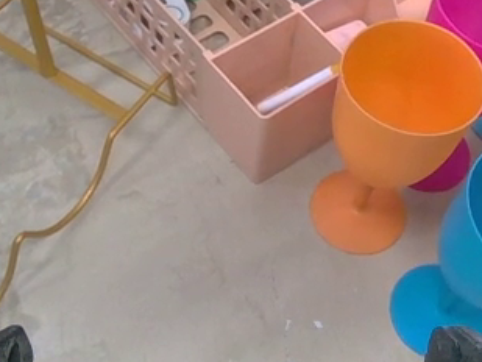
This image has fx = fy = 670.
Query: To tow the orange goblet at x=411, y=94 further from the centre of the photo, which side of it should the rope be tied to, left or right?
Result: right
Query: Which way does the orange goblet travel if it's shoved outward, away from the photo's middle, left or right?
Result: right
